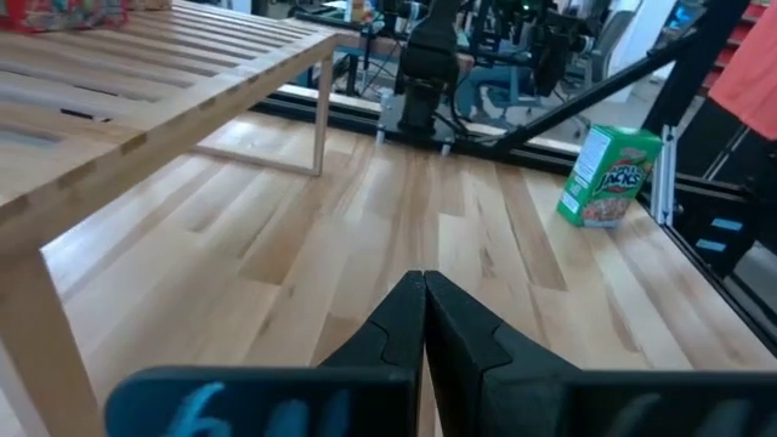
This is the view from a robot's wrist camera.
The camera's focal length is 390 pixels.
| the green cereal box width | 0.3 ft. |
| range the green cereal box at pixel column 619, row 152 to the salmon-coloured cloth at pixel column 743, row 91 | 9.1 ft. |
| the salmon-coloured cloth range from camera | 7.7 ft. |
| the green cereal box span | 0.4 ft. |
